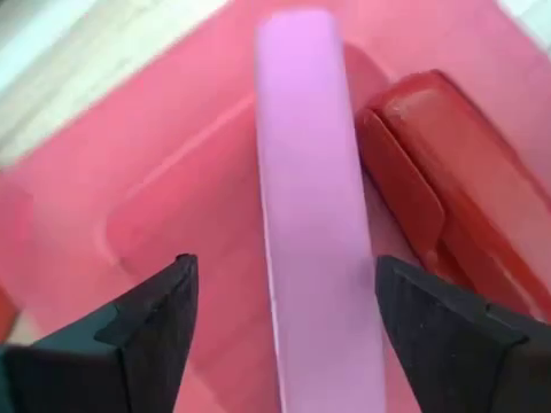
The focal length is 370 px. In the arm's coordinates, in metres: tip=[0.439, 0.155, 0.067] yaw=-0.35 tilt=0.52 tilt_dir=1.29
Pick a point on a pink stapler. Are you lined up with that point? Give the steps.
Pink stapler: at (305, 207)
Where the gripper would land: (290, 274)
Error right in the picture: about 0.004 m
Error up in the picture: about 0.021 m
Picture right, in the arm's axes = (cos(yaw), sin(yaw)) = (cos(-0.35), sin(-0.35)) = (0.939, -0.343)
Picture up, in the arm's axes = (-sin(yaw), cos(yaw)) = (0.343, 0.939)
Move = error right * picture right + error up * picture up = 0.004 * (0.939, -0.343) + 0.021 * (0.343, 0.939) = (0.011, 0.018) m
Goal = tip + move = (0.439, 0.155) + (0.011, 0.018) = (0.450, 0.173) m
Length of the move = sqrt(0.011^2 + 0.018^2) = 0.021 m
Lined up (within 0.02 m)? 0.021 >= 0.02, so no
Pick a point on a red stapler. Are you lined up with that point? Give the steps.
Red stapler: at (472, 207)
Where the gripper would land: (290, 274)
Error right in the picture: about 0.062 m
Error up in the picture: about 0.022 m
Picture right, in the arm's axes = (cos(yaw), sin(yaw)) = (cos(-0.35), sin(-0.35)) = (0.939, -0.343)
Picture up, in the arm's axes = (-sin(yaw), cos(yaw)) = (0.343, 0.939)
Move = error right * picture right + error up * picture up = 0.062 * (0.939, -0.343) + 0.022 * (0.343, 0.939) = (0.066, -0.001) m
Goal = tip + move = (0.439, 0.155) + (0.066, -0.001) = (0.505, 0.154) m
Length of the move = sqrt(0.066^2 + (-0.001)^2) = 0.066 m
Lined up (within 0.02 m)? 0.066 >= 0.02, so no
